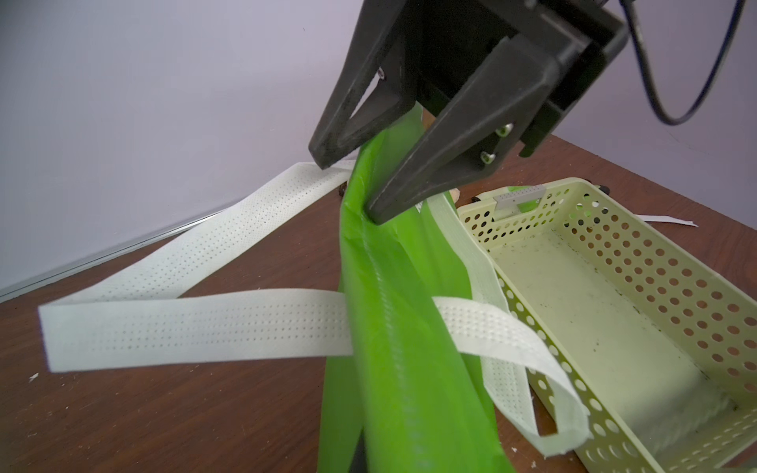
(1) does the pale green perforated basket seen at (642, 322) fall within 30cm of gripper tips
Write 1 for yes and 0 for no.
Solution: 0
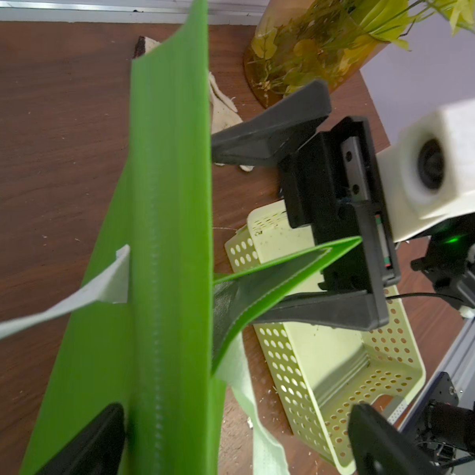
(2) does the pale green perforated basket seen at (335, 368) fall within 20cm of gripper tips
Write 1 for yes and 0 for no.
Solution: 0
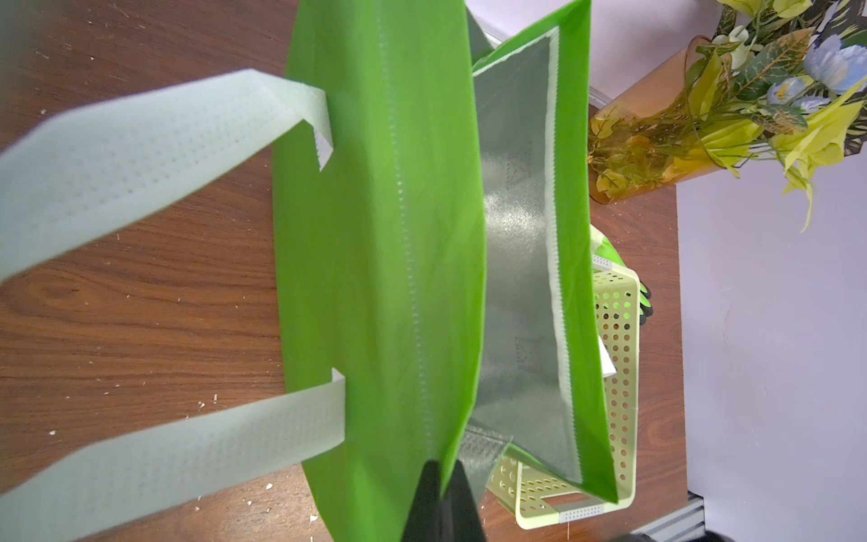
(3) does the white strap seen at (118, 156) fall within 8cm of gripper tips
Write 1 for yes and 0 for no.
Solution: 0
